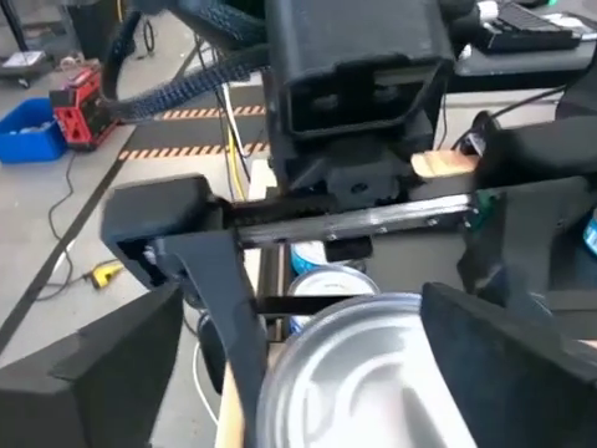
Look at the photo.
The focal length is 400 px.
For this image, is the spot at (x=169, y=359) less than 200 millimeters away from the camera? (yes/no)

Yes

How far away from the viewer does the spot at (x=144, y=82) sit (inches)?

The camera is 114.8 inches from the spot at (x=144, y=82).

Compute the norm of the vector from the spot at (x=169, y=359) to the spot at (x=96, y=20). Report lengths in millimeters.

Roughly 3776 millimeters.

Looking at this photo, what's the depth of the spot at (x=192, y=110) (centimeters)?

Close to 265.9 centimeters.

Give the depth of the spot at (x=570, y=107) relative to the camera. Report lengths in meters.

The spot at (x=570, y=107) sits about 0.438 meters away.

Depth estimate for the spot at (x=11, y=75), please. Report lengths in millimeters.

About 2995 millimeters.

